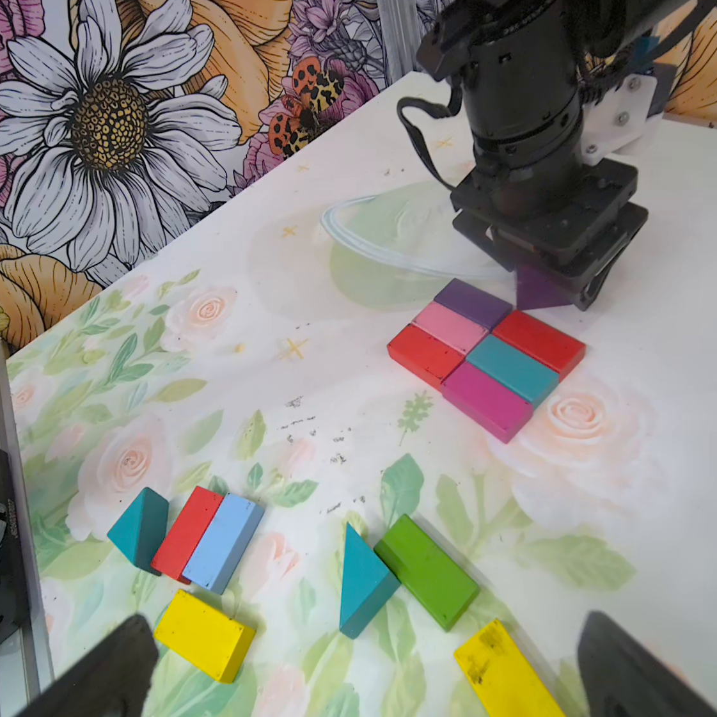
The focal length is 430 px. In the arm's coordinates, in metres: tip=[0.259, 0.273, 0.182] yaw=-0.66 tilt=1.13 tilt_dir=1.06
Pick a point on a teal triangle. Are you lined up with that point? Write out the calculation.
Teal triangle: at (360, 584)
Where the gripper would land, going straight down: (459, 691)
Error right in the picture ≈ -0.046 m
Error up in the picture ≈ 0.045 m
Picture right, in the arm's axes = (cos(yaw), sin(yaw)) = (cos(-0.66), sin(-0.66)) = (0.790, -0.613)
Picture up, in the arm's axes = (-sin(yaw), cos(yaw)) = (0.613, 0.790)
Move = error right · picture right + error up · picture up = -0.046 · (0.790, -0.613) + 0.045 · (0.613, 0.790) = (-0.009, 0.064) m
Goal = tip + move = (0.259, 0.273) + (-0.009, 0.064) = (0.250, 0.337) m
Length of the move = √((-0.009)² + 0.064²) = 0.065 m
Lined up (within 0.02 m)? 0.065 ≥ 0.02, so no
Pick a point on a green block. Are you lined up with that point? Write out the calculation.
Green block: at (425, 569)
Where the gripper would land, going straight down: (459, 691)
Error right in the picture ≈ -0.011 m
Error up in the picture ≈ 0.055 m
Picture right, in the arm's axes = (cos(yaw), sin(yaw)) = (cos(-0.66), sin(-0.66)) = (0.790, -0.613)
Picture up, in the arm's axes = (-sin(yaw), cos(yaw)) = (0.613, 0.790)
Move = error right · picture right + error up · picture up = -0.011 · (0.790, -0.613) + 0.055 · (0.613, 0.790) = (0.025, 0.050) m
Goal = tip + move = (0.259, 0.273) + (0.025, 0.050) = (0.284, 0.323) m
Length of the move = √(0.025² + 0.050²) = 0.056 m
Lined up (within 0.02 m)? 0.056 ≥ 0.02, so no
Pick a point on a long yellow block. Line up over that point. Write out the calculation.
Long yellow block: at (515, 689)
Where the gripper would land, going straight down: (459, 691)
Error right in the picture ≈ 0.028 m
Error up in the picture ≈ -0.001 m
Picture right, in the arm's axes = (cos(yaw), sin(yaw)) = (cos(-0.66), sin(-0.66)) = (0.790, -0.613)
Picture up, in the arm's axes = (-sin(yaw), cos(yaw)) = (0.613, 0.790)
Move = error right · picture right + error up · picture up = 0.028 · (0.790, -0.613) + (-0.001) · (0.613, 0.790) = (0.022, -0.018) m
Goal = tip + move = (0.259, 0.273) + (0.022, -0.018) = (0.281, 0.255) m
Length of the move = √(0.022² + (-0.018)²) = 0.028 m
Lined up already (within 0.02 m)? 0.028 ≥ 0.02, so no
